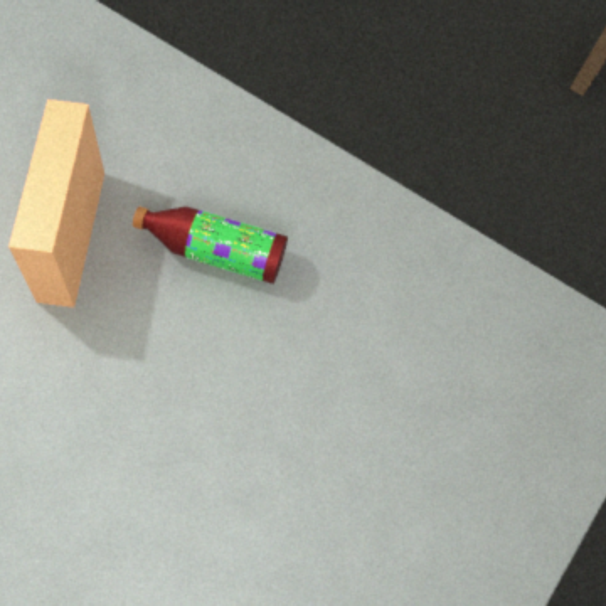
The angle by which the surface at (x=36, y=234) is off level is 0°.
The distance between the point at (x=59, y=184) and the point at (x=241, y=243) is 24.5 centimeters.
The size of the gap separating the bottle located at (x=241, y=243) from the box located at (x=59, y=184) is 6.1 centimeters.
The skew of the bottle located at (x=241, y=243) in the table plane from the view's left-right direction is 17°.
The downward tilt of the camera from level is 66°.
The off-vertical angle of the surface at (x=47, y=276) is 0°.
